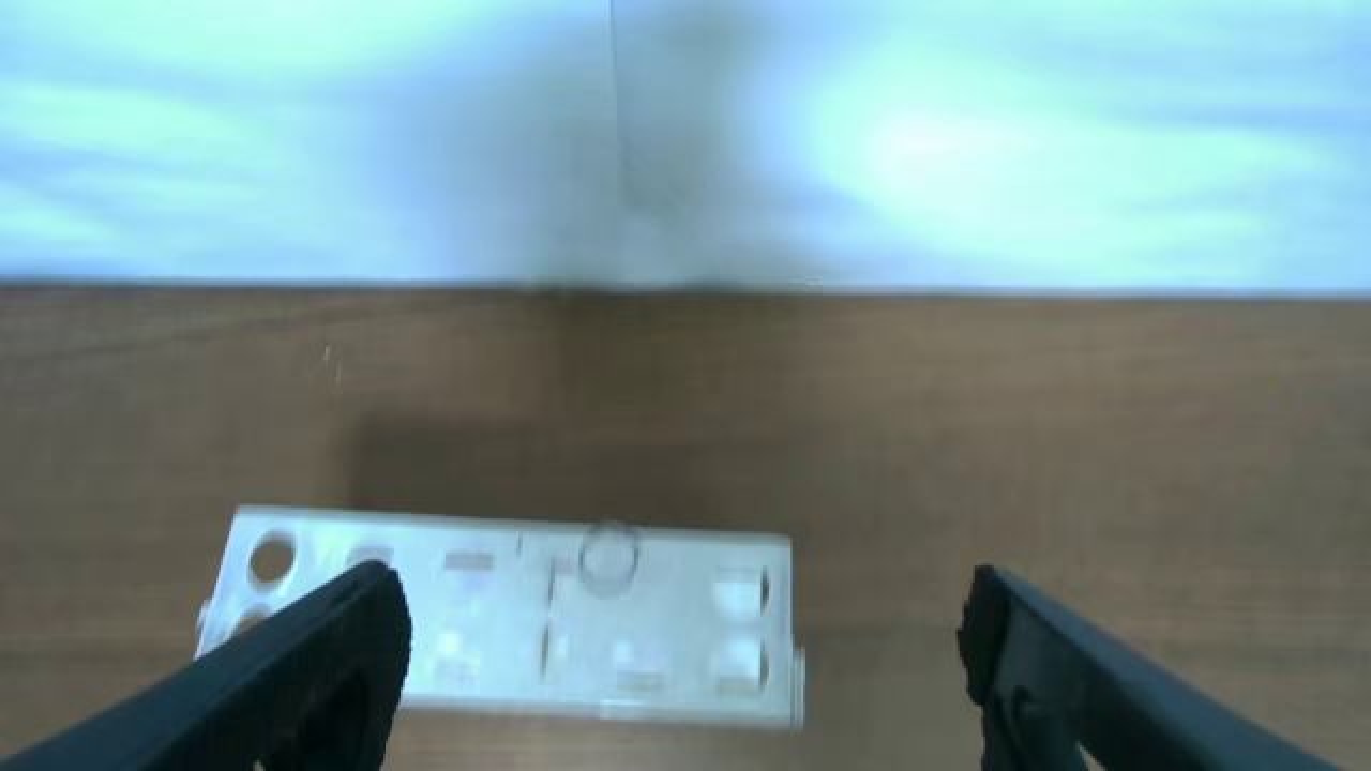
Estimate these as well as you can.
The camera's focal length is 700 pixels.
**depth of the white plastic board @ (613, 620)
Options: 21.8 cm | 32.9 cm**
21.8 cm

